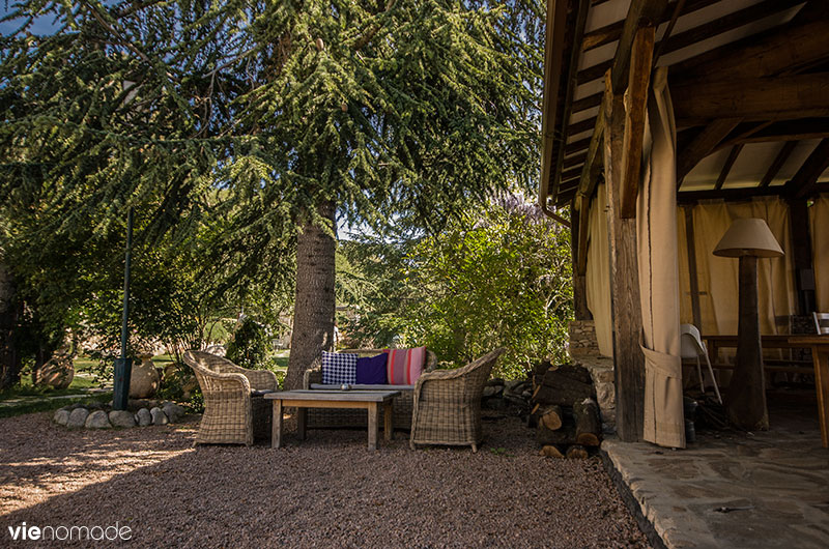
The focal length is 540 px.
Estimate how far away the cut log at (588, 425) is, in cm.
384.6
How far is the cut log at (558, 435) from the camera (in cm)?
402.3
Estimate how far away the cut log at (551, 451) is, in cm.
394.1
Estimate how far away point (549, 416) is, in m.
4.09
